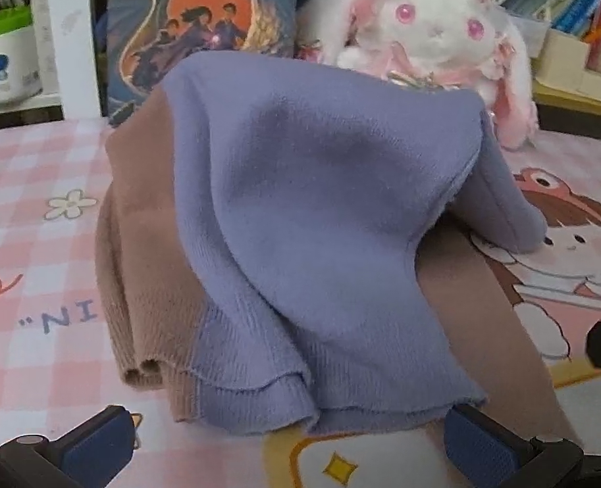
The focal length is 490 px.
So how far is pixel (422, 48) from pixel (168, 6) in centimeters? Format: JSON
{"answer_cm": 21.4}
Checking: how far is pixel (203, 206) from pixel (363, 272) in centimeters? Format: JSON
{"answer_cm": 8.5}
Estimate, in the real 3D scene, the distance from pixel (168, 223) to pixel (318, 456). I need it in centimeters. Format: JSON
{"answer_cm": 14.1}
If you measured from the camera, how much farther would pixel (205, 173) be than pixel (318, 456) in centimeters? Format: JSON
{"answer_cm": 4.5}
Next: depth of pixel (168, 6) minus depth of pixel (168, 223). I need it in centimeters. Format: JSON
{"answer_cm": 11.4}
